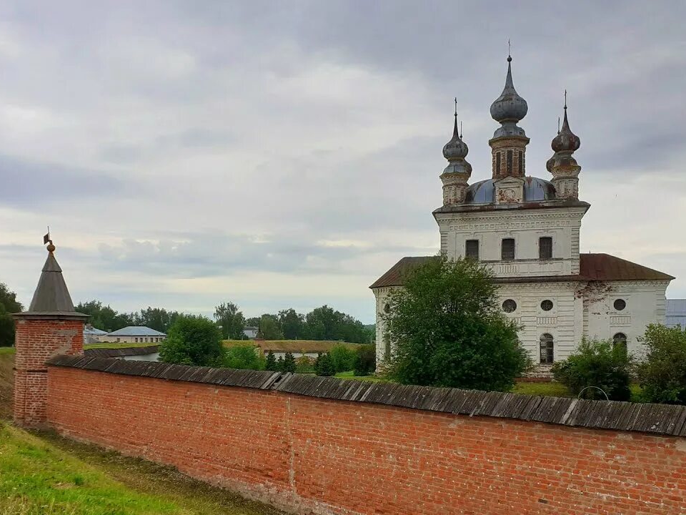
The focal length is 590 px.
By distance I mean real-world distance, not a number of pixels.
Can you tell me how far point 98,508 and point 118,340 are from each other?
7357cm

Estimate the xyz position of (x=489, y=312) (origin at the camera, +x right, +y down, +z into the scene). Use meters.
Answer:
(5.04, 1.89, 20.55)

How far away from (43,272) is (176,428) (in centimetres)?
631

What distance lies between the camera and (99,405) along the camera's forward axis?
11.6 m

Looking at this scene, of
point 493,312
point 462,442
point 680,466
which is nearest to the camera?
point 680,466

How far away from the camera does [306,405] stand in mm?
8468

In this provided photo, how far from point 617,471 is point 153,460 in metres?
7.72

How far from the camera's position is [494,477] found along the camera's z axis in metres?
6.87

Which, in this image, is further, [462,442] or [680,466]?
[462,442]

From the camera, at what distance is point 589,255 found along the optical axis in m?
31.5

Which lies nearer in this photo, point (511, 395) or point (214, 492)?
point (511, 395)

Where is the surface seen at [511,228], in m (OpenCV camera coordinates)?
(8.51, -1.46, 30.07)

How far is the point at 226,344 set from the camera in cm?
5575

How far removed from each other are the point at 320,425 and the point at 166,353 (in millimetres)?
23563

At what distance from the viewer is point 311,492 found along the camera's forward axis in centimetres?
837

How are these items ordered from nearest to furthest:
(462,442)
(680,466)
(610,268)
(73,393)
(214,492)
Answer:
(680,466), (462,442), (214,492), (73,393), (610,268)

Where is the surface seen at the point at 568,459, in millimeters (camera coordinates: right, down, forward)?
(2427, 2179, 6452)

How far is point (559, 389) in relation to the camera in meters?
26.0

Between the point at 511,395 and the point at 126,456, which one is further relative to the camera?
the point at 126,456

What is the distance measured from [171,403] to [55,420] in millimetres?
4347

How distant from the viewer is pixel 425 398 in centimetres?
741

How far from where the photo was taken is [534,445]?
21.8ft

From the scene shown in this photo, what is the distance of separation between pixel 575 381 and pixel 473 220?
398 inches
